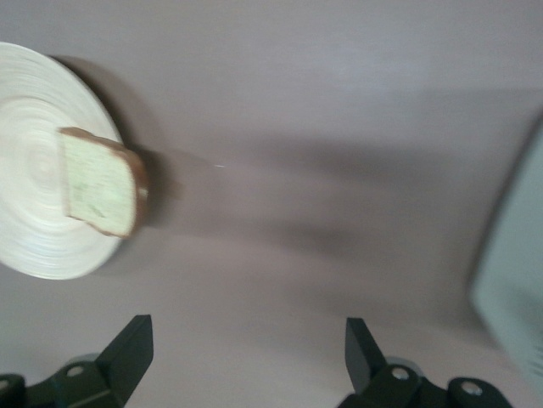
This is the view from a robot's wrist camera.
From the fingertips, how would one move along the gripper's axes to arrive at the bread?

Approximately 0.174 m left, 0.071 m up and 0.209 m forward.

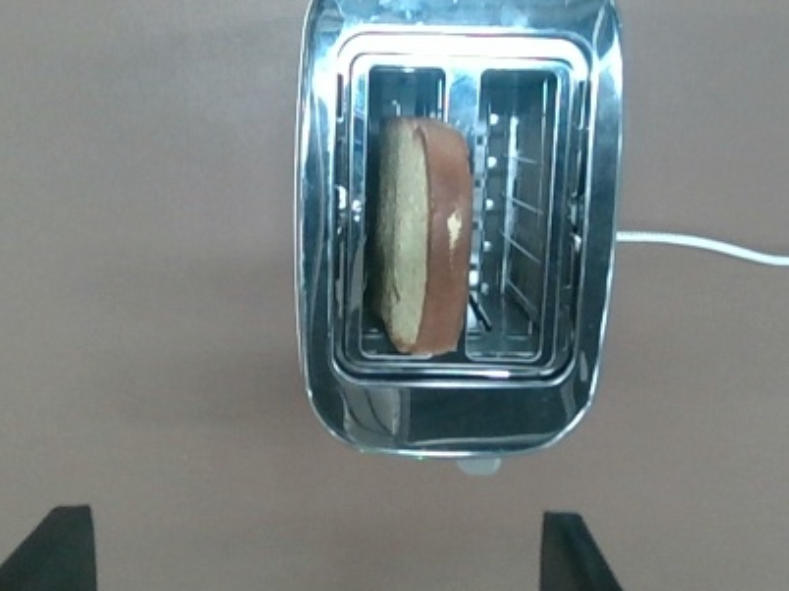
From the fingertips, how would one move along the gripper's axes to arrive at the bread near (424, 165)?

Approximately 0.032 m right, 0.077 m up and 0.159 m forward.

